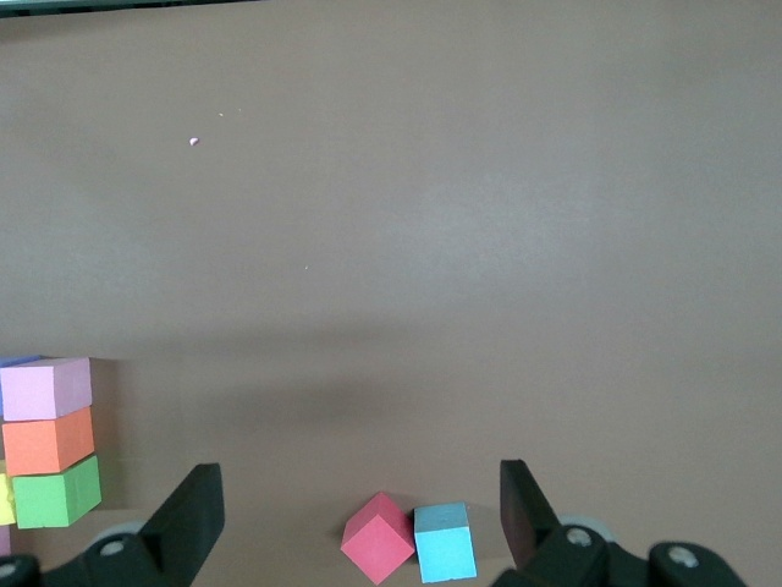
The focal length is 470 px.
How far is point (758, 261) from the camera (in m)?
0.543
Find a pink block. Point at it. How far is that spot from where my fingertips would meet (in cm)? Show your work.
Where the fingertips would meet: at (362, 467), depth ≈ 16.4 cm
Pink block: at (379, 541), depth ≈ 52.0 cm
Ahead = object depth − fingertip depth = 52.0 − 16.4 = 35.6 cm
Right of the fingertips ≈ -0.5 cm
Down from the fingertips ≈ 21.2 cm
Straight-line distance = √(ahead² + right² + down²) = √(35.6² + (-0.5)² + 21.2²) = 41.4 cm
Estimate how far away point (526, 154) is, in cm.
54.7
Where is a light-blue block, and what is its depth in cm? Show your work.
Position in the image: (444, 541)
Edge pixels: (417, 547), (470, 538)
Span in the image = √((470 − 417)² + (547 − 538)²) = 54 px
Physical span ≈ 6.0 cm
Distance = focal length × physical span / span in the image = 470 × 6.0 / 54 = 52.2 cm
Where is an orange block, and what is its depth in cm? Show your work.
Position in the image: (42, 446)
Edge pixels: (44, 420), (54, 472)
Span in the image = √((54 − 44)² + (472 − 420)²) = 53 px
Physical span ≈ 5.9 cm
Distance = focal length × physical span / span in the image = 470 × 5.9 / 53 = 52.3 cm
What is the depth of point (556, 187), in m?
0.548
